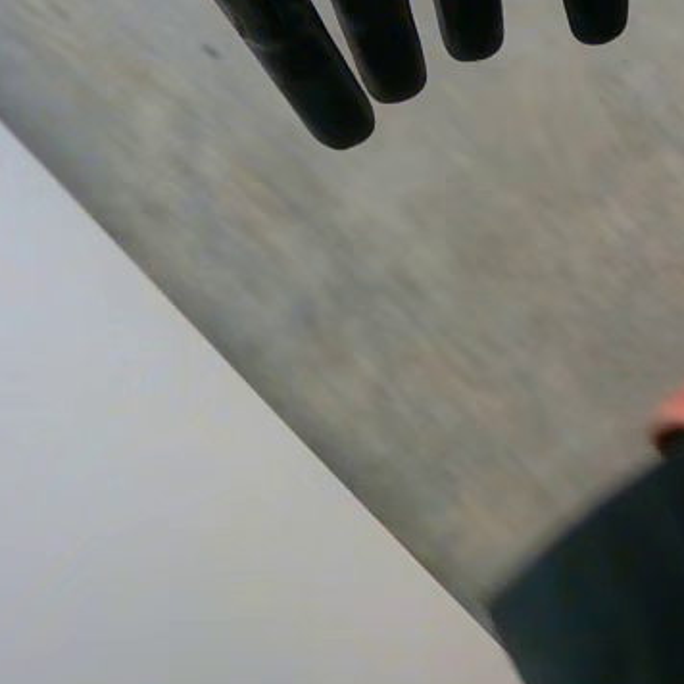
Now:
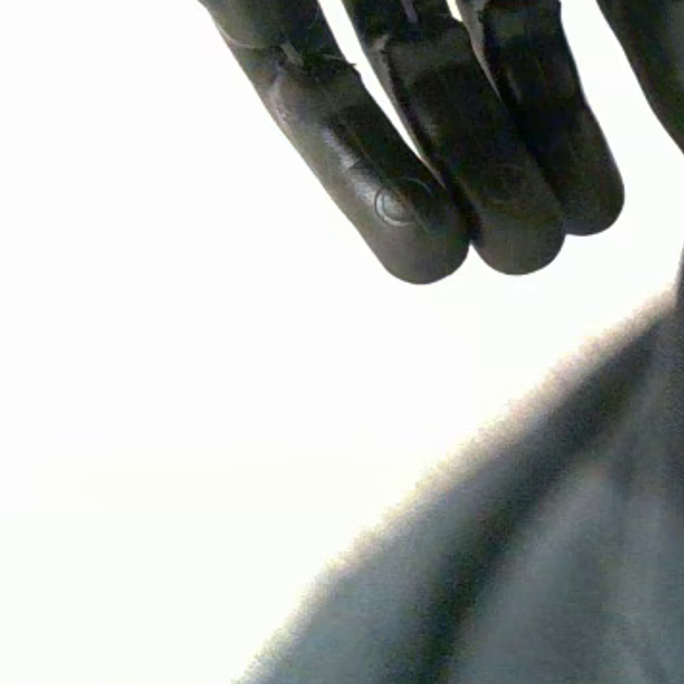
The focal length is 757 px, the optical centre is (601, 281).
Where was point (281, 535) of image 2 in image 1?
[600, 347]
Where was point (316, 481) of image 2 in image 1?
[646, 306]
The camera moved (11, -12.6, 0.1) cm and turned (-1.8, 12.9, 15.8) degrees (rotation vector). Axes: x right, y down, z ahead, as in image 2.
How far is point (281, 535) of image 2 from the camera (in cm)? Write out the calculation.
Match in image 1: (600, 347)
Lens distortion: small
Corrected for the turn = (600, 347) rotated by (1.8, -12.9, -15.8) degrees = (444, 346)
Parallax in y = 346 - 535 = -189 px
Pixels from centre = 346 - 281 = 65 px
Depth = (focal length * move down - pixels from centre * move ahead) / parallax = (757 * (-12.6) - 65 * 0.1) / (-189) = (-9538.2 - 6.5) / (-189) = -9544.7 / (-189) = 50.5 cm
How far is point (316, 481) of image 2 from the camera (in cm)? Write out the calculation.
Match in image 1: (646, 306)
Lens distortion: small
Corrected for the turn = (646, 306) rotated by (1.8, -12.9, -15.8) degrees = (478, 293)
Parallax in y = 293 - 481 = -188 px
Pixels from centre = 293 - 281 = 12 px
Depth = (focal length * move down - pixels from centre * move ahead) / parallax = (757 * (-12.6) - 12 * 0.1) / (-188) = (-9538.2 - 1.2) / (-188) = -9539.4 / (-188) = 50.7 cm
